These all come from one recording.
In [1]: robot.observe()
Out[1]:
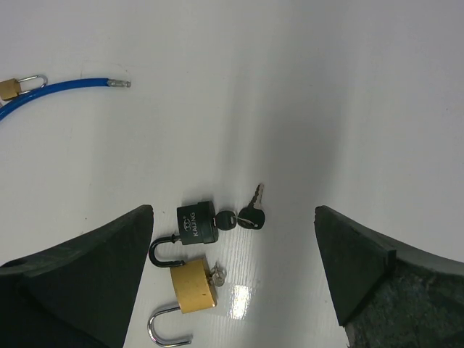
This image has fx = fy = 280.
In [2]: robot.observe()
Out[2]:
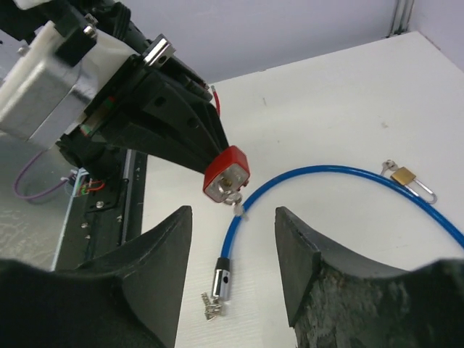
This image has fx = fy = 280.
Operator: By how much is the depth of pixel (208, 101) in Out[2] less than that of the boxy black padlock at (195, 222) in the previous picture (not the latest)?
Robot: 13.2 cm.
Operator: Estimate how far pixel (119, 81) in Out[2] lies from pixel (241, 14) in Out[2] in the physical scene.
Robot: 63.0 cm.
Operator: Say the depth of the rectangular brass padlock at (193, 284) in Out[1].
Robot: 38.4 cm.
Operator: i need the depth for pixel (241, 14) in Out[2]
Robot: 69.1 cm.
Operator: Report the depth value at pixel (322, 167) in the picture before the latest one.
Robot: 39.1 cm.
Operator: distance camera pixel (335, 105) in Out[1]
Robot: 39.2 cm.
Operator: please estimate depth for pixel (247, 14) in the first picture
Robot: 41.1 cm.
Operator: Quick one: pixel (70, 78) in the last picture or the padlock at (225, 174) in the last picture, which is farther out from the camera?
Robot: The padlock at (225, 174) in the last picture.
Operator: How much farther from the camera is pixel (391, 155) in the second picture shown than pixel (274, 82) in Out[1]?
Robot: 10.4 cm.
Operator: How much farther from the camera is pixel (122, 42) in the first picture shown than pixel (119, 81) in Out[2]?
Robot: 26.2 cm.
